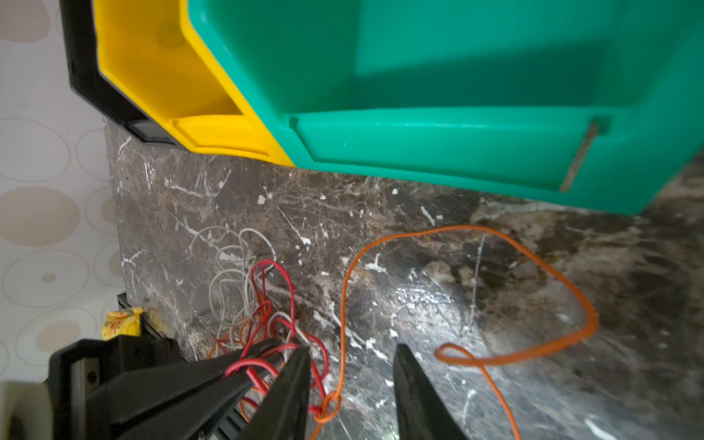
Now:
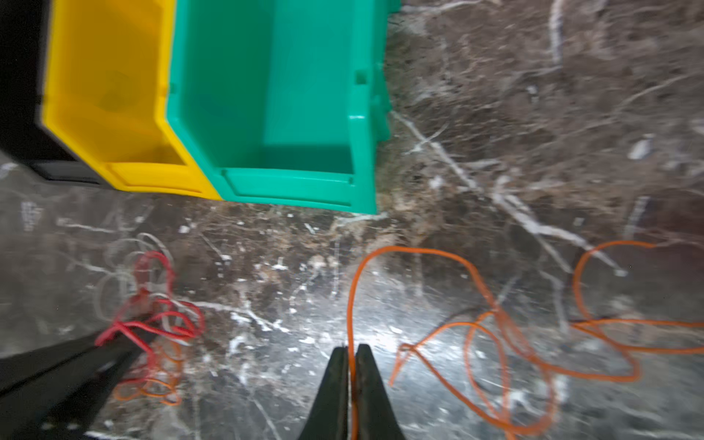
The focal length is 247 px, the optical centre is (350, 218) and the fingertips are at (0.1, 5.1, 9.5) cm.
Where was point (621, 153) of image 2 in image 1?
out of view
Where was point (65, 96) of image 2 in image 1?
[115, 31]
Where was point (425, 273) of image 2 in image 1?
out of view
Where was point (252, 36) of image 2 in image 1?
out of view
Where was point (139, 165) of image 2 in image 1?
[202, 119]
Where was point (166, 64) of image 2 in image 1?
out of view
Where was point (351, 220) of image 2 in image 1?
[517, 208]
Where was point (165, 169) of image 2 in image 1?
[226, 123]
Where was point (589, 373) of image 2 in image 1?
out of view
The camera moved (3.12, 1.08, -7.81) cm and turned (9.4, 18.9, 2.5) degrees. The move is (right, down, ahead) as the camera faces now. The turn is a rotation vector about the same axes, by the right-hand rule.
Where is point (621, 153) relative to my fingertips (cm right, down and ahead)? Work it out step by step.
In image 1: out of view, so can't triangulate
Estimated depth ~ 14.6 cm
Right of the camera ~ 16.1 cm
Down from the camera ~ -3.6 cm
Offset = (right, down, depth) - fingertips = (16.1, -3.6, 14.6) - (0.1, 5.1, 9.5) = (16.0, -8.7, 5.1) cm
Is that point where the fingertips would close? no
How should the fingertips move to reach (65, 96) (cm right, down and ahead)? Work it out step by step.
In image 1: (115, 31)
Lens distortion: small
Without the rotation = (115, 31) rotated by (-9.4, -18.9, -2.5) degrees = (-75, 30)
Parallax in x = -75 - 65 = -140 px
Pixels from centre = -75 - 350 = -425 px
Depth = (focal length * move right - pixels from centre * move ahead) / parallax = (247 * 3.12 - (-425) * (-7.81)) / (-140) = (770.64 - 3319.25) / (-140) = -2548.61 / (-140) = 18.2 cm
Right of the camera ~ -21.2 cm
Down from the camera ~ -8.4 cm
Offset = (right, down, depth) - fingertips = (-21.2, -8.4, 18.2) - (0.1, 5.1, 9.5) = (-21.3, -13.5, 8.7) cm
Is that point where the fingertips would close? no
